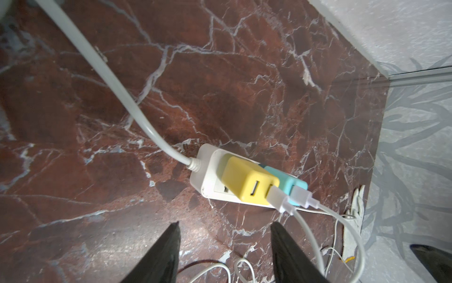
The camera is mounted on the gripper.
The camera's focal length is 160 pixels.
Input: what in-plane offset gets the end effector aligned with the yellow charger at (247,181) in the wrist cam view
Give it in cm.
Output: 1.8 cm right, 0.5 cm up
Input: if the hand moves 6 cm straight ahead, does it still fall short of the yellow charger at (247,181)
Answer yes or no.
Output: no
